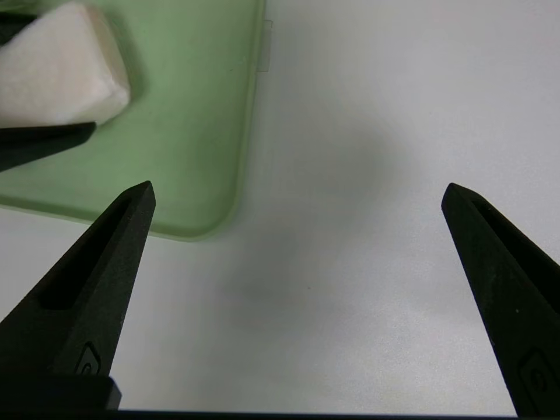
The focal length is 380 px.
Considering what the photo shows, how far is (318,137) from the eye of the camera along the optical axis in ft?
0.74

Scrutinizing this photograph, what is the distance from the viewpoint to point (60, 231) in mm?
264

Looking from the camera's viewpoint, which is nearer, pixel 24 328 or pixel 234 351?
pixel 24 328

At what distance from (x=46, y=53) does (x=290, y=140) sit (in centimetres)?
14.4

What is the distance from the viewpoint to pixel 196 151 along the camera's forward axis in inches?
9.43

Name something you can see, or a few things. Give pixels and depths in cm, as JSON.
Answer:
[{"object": "block", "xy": [58, 70], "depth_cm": 20.2}]

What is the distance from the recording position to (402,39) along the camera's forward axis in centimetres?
21.5

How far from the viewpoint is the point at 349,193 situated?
0.22m

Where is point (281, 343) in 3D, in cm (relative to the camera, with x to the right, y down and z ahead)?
(0.1, 8.4, 23.6)

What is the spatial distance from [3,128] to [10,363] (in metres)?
0.18

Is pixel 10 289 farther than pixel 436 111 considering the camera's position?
Yes

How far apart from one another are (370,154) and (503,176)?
0.07 meters

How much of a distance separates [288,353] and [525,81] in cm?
20.4

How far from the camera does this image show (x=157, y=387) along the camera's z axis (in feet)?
0.84

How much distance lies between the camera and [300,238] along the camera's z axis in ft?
0.76

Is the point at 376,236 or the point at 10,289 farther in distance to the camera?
the point at 10,289

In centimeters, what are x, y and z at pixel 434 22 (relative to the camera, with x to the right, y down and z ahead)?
(8.5, -10.3, 21.1)

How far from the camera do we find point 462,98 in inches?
8.29
